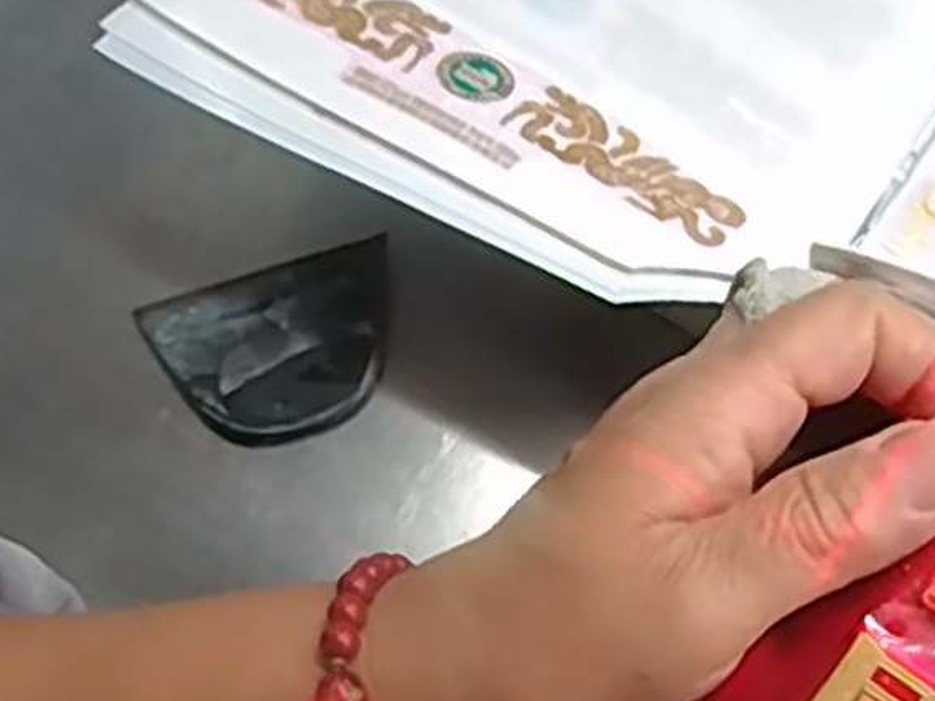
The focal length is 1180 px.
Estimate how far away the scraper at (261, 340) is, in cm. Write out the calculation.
Edge pixels: (134, 324), (388, 248)
True size ≈ 8.6 cm
Apparent size = √((388 − 134)² + (324 − 248)²) = 265 px
Depth = focal length × true size ÷ apparent size = 1180 × 8.6 ÷ 265 = 38.3 cm
